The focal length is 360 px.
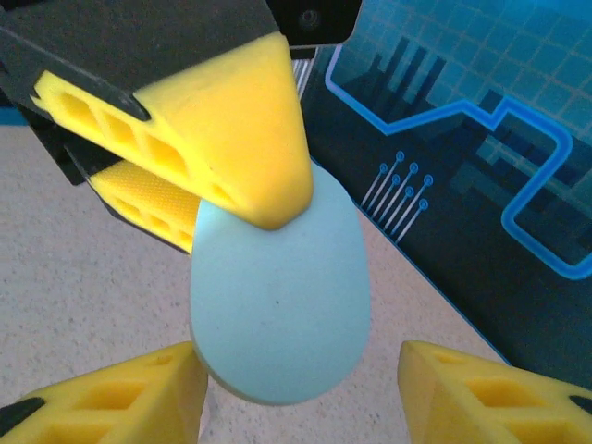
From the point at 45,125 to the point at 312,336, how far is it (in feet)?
0.35

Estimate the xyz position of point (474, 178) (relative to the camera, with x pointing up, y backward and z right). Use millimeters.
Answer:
(75, -564, 277)

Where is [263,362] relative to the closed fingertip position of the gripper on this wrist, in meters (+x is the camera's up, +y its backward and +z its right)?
(0.007, 0.021, -0.008)

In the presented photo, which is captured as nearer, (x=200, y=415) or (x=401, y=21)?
(x=200, y=415)

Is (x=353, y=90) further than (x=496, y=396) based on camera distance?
Yes

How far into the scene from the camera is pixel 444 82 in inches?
22.94

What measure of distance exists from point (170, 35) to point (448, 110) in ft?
1.97

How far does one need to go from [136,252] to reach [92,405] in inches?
16.46

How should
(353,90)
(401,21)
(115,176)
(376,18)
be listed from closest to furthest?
(115,176) < (401,21) < (376,18) < (353,90)

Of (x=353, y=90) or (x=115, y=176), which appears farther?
(x=353, y=90)

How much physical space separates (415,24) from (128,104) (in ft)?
2.21

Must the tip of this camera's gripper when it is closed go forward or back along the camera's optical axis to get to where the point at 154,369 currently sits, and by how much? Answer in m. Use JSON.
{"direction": "back", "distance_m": 0.019}

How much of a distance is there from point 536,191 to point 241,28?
0.55m

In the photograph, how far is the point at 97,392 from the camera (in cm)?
6.9

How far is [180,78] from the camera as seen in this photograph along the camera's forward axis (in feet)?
0.22

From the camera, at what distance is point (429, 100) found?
1.991 feet

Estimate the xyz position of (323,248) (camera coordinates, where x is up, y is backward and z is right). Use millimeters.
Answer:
(-5, -84, 6)

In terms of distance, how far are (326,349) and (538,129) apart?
1.781 ft

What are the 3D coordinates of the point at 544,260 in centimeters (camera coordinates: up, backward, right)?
(-4.8, -50.0, 34.4)

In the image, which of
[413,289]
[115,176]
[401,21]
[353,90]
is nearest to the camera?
[115,176]

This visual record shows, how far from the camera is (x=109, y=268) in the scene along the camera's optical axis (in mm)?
421

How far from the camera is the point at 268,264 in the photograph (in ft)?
0.26

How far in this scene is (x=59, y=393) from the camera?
65mm

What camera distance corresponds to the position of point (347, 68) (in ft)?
2.45

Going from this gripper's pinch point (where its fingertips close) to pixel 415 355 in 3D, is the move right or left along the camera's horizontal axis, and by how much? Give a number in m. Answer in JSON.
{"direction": "right", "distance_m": 0.025}

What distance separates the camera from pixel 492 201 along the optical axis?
545 mm

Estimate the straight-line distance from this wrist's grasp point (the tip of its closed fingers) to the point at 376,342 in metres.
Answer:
0.41
